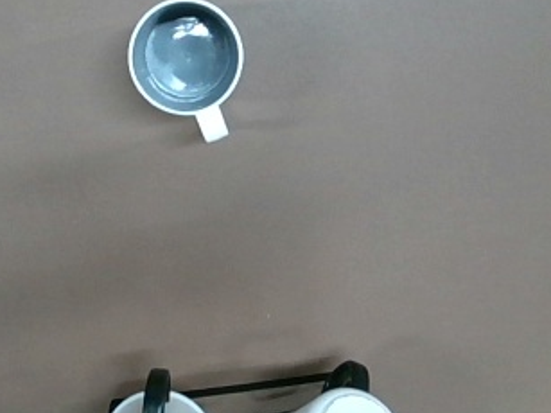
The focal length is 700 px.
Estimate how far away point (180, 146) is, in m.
0.603
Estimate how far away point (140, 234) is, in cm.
61.8
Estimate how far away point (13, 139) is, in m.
0.602
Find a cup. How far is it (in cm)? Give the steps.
Location: (185, 49)
Edges: (128, 53), (237, 77)
Size in the image = √((237 - 128)² + (77 - 53)²) = 112 px
True size ≈ 8.7 cm
Distance from the camera = focal length × true size / size in the image = 700 × 8.7 / 112 = 54.4 cm
